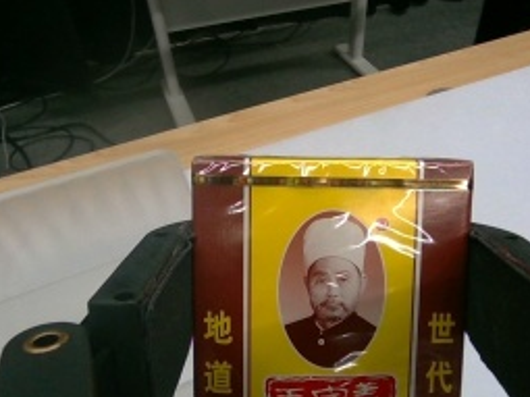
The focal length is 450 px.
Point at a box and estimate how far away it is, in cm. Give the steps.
Position in the image: (331, 235)
Edges: (196, 316), (462, 316)
Size in pixels = 462 − 196 = 266 px
Real size ≈ 5.4 cm
Depth = focal length × real size ÷ size in pixels = 450 × 5.4 ÷ 266 = 9.1 cm
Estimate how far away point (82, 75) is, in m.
1.462
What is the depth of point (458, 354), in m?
0.092
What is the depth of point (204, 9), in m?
1.465
